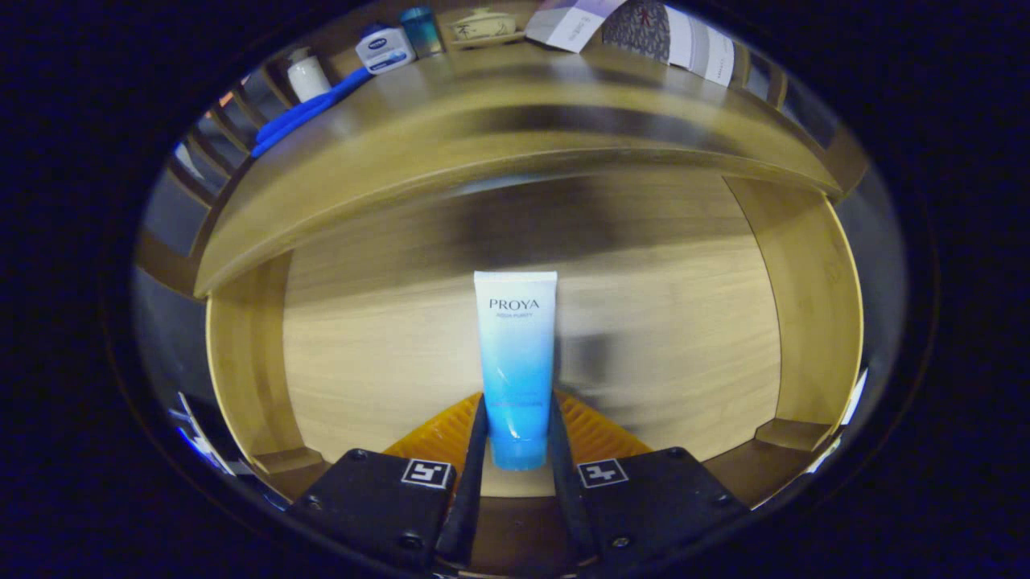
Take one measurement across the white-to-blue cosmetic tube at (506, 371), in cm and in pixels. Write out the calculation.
True size ≈ 3.5 cm
Opposite edges: (481, 371), (553, 371)
Size in the image = 553 - 481 = 72 px
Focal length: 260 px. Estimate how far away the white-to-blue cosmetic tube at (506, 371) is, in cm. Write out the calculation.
Depth = focal length × true size / size in the image = 260 × 3.5 / 72 = 12.6 cm
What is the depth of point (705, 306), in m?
0.152
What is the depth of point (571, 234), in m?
0.184
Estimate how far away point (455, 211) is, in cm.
20.5
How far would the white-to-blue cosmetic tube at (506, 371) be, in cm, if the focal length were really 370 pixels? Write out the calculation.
Depth = focal length × true size / size in the image = 370 × 3.5 / 72 = 18.0 cm
